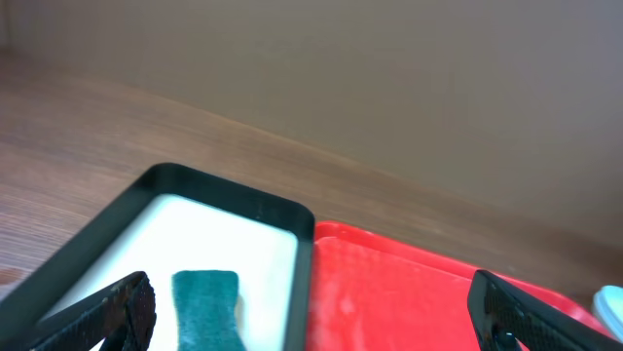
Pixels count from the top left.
| the sponge left-right relation to gripper | left |
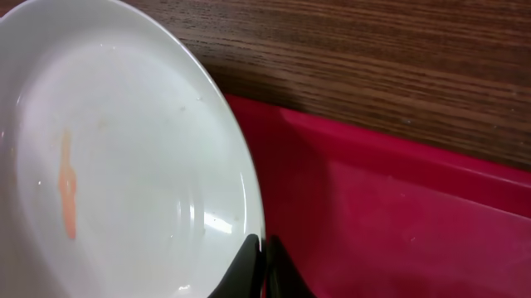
| the white plate at pixel 124,165 left-right relation to gripper | left |
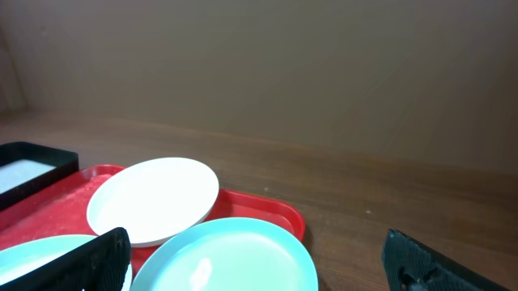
| the blue plate at pixel 235,259 left-right relation to gripper | left |
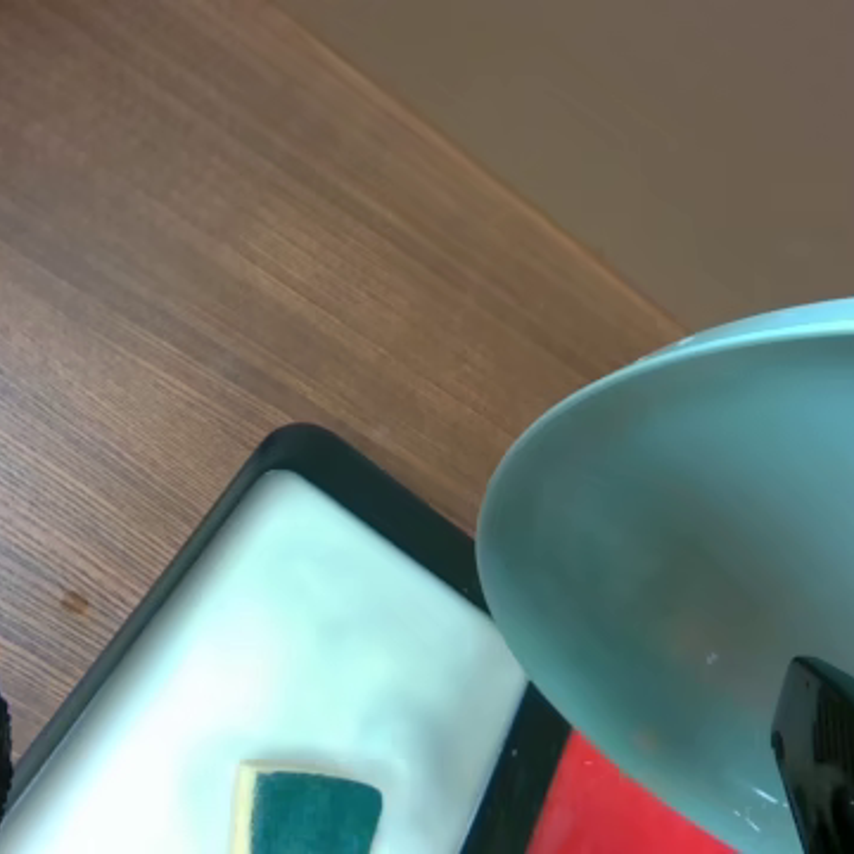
| the sponge left-right relation to gripper | left |
